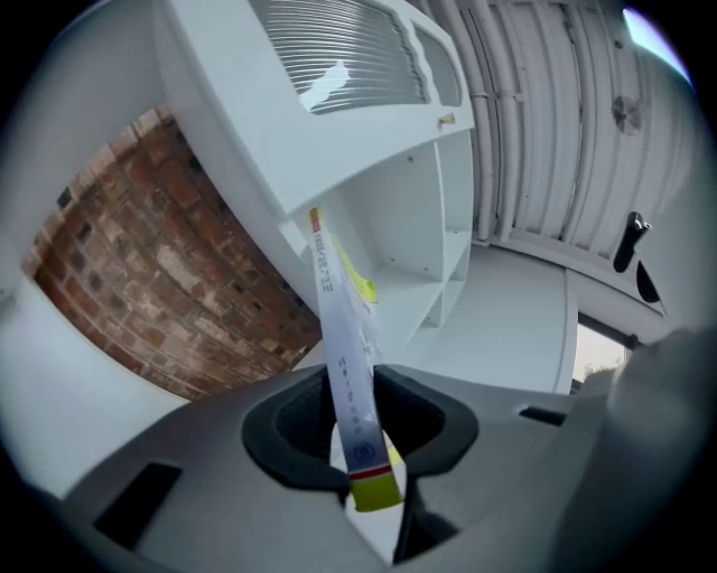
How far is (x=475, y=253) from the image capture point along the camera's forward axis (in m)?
1.331

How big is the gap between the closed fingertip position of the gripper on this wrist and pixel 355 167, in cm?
16.1

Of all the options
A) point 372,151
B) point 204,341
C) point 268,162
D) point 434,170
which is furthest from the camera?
point 204,341

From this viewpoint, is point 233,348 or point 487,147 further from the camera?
point 487,147

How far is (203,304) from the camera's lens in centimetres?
32.5

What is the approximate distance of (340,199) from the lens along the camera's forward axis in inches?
16.84

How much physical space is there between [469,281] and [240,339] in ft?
4.723

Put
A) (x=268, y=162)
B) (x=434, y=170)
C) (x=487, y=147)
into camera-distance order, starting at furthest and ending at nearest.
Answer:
(x=487, y=147)
(x=434, y=170)
(x=268, y=162)

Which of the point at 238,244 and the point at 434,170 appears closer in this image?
the point at 434,170

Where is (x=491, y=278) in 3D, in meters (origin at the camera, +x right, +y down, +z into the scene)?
(1.046, -0.042, 1.116)

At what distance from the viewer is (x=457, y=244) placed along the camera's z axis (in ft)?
1.930

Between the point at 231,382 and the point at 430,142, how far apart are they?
2.646ft

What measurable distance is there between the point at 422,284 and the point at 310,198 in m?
0.467

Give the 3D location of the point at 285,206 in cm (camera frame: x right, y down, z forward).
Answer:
(-5.0, -5.4, 10.7)

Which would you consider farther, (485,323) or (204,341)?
(485,323)

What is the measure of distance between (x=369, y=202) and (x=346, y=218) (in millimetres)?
83

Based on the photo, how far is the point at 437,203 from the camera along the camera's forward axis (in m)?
0.328

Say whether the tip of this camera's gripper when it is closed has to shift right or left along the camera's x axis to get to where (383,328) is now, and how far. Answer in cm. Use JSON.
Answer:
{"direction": "right", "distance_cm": 6.6}

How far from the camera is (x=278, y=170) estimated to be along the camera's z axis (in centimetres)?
9.5

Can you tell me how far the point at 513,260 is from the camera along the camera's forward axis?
3.734ft

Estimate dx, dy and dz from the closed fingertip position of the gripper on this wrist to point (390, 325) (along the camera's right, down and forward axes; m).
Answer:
(0.085, 0.063, 0.349)

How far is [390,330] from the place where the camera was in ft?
1.471

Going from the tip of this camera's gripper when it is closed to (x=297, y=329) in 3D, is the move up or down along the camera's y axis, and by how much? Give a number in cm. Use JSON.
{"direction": "down", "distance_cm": 10.5}

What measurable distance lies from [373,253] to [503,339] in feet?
3.175

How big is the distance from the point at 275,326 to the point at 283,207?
1.540 ft

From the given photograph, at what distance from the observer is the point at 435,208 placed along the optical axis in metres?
0.342

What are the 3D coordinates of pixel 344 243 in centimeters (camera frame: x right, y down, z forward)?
(-3.7, -11.9, 48.9)
